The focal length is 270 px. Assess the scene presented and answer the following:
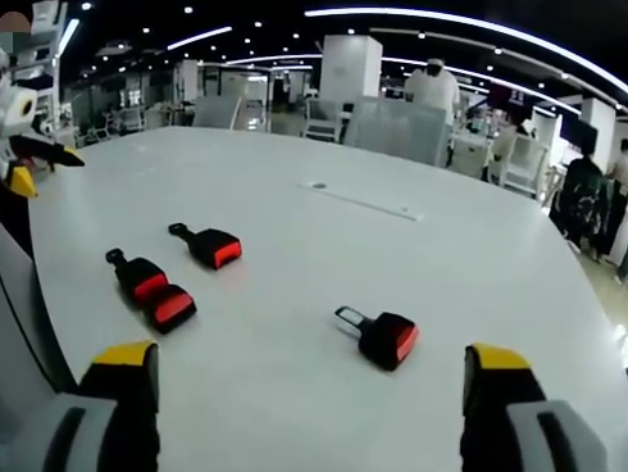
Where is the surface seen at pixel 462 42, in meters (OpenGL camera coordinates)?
(3.056, 3.833, -3.795)

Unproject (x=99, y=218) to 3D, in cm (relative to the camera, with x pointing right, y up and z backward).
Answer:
(-42.9, 3.2, -41.6)

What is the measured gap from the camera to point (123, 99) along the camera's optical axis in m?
4.379

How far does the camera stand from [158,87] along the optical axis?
4.949m

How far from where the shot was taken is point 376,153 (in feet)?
3.678

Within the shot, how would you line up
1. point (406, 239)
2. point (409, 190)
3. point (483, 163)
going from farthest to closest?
1. point (483, 163)
2. point (409, 190)
3. point (406, 239)

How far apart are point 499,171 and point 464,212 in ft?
7.158

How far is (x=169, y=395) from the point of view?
6.87 inches

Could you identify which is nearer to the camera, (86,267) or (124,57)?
(86,267)

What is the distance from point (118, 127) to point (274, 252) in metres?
5.417

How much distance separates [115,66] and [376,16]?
557.4 cm

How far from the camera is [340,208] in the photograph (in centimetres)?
54.5

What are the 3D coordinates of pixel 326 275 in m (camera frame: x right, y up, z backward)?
(0.016, -0.051, -0.350)

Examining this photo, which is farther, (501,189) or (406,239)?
(501,189)

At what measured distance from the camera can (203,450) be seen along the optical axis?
5.50 inches

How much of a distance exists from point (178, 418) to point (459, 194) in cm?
84.7

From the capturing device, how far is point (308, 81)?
5628 mm

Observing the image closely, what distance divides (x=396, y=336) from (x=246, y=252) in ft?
0.792

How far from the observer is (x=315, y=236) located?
0.437 meters

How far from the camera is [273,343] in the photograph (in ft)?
0.805

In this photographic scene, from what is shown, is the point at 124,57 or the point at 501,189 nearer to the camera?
the point at 501,189

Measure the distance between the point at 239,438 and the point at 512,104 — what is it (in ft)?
11.826

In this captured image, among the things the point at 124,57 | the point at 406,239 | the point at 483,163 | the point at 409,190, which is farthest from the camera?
the point at 124,57
